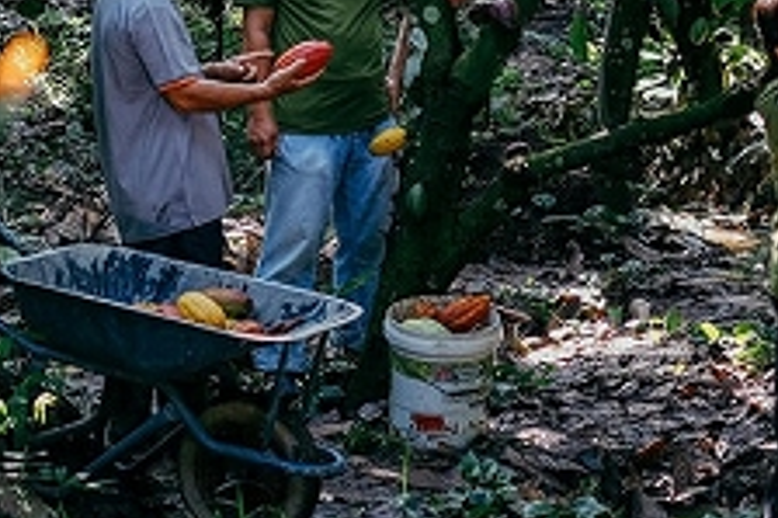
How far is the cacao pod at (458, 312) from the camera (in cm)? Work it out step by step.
Endpoints: (434, 320), (492, 304)
Real size ~ 16.8 cm
Apparent size = sqrt((492 - 434)**2 + (320 - 304)**2) = 60 px
Focal length ~ 2100 px
Depth = focal length * real size / apparent size = 2100 * 16.8 / 60 = 588.0 cm
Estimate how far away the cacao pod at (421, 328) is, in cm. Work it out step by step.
Endpoints: (392, 325), (448, 329)
Real size ~ 15.5 cm
Apparent size = sqrt((448 - 392)**2 + (329 - 325)**2) = 56 px
Depth = focal length * real size / apparent size = 2100 * 15.5 / 56 = 581.2 cm
